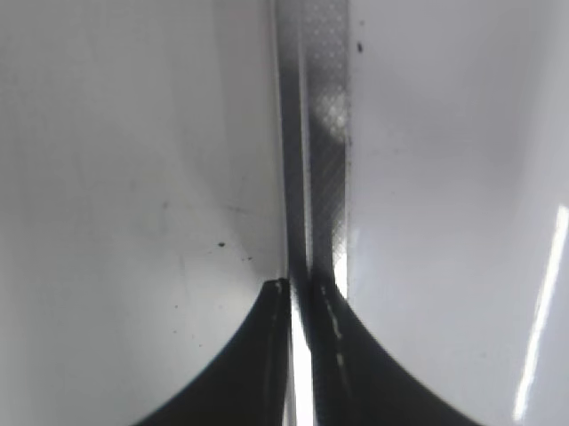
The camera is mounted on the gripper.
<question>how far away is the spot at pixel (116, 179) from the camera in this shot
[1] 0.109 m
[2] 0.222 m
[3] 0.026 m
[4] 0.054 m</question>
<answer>1</answer>
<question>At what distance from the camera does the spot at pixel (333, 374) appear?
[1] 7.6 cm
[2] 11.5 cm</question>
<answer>1</answer>
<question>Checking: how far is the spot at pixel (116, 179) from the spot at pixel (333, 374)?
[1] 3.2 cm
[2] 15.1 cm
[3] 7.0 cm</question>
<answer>3</answer>
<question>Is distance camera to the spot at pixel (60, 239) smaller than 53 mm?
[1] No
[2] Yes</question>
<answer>1</answer>
